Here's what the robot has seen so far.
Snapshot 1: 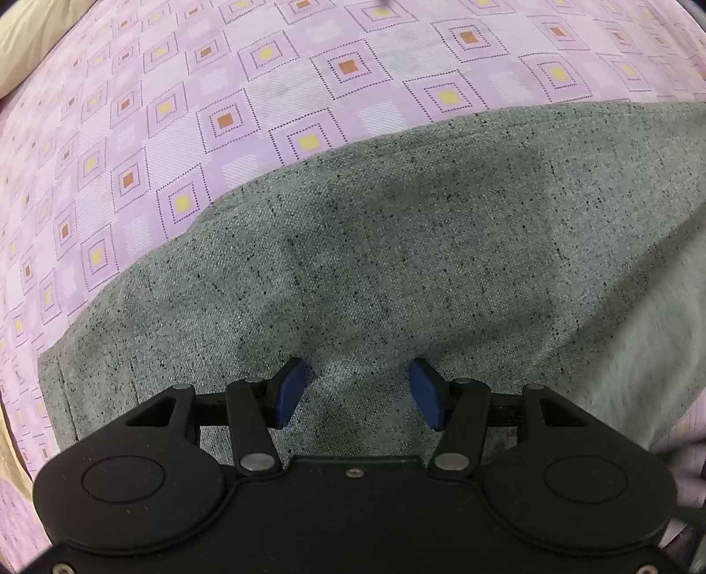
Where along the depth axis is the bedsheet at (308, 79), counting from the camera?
approximately 6.5 inches
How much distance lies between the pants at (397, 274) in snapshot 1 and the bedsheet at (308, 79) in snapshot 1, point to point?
approximately 5.1 inches
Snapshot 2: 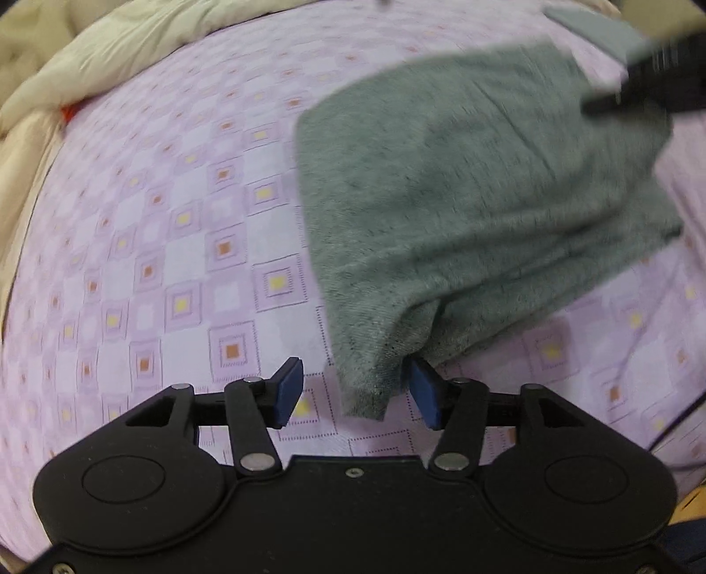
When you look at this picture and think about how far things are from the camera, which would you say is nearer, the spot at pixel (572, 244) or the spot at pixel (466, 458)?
the spot at pixel (466, 458)
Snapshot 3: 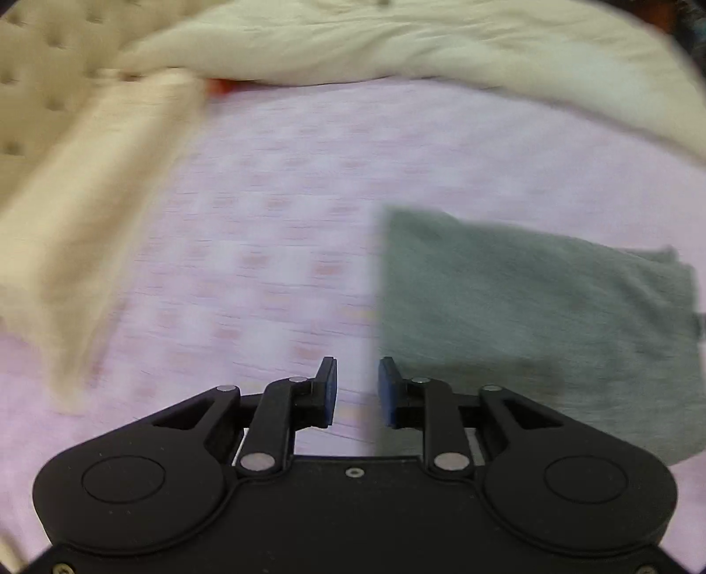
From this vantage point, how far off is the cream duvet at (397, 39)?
approximately 19.2 inches
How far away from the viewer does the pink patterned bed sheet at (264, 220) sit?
approximately 13.4 inches
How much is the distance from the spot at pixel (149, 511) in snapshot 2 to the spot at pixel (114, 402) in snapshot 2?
approximately 8.3 inches
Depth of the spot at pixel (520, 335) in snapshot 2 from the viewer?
approximately 6.3 inches
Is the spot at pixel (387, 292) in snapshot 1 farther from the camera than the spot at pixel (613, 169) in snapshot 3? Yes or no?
no
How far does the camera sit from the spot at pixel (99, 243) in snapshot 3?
approximately 14.1 inches
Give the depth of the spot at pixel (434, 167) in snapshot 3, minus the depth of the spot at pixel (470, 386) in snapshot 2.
10.5 inches
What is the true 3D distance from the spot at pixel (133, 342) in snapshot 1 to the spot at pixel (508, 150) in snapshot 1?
approximately 8.6 inches
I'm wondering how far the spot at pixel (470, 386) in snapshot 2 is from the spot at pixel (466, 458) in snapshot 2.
approximately 1.5 inches
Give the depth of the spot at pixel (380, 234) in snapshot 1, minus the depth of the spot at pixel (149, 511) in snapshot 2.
3.9 inches
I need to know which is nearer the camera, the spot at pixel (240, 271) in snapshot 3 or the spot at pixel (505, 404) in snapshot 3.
the spot at pixel (505, 404) in snapshot 3
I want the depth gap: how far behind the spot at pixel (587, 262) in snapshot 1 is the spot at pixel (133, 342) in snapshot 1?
approximately 0.8 inches
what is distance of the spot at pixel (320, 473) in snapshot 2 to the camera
approximately 2.3 inches
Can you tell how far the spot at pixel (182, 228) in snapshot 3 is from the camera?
approximately 13.9 inches
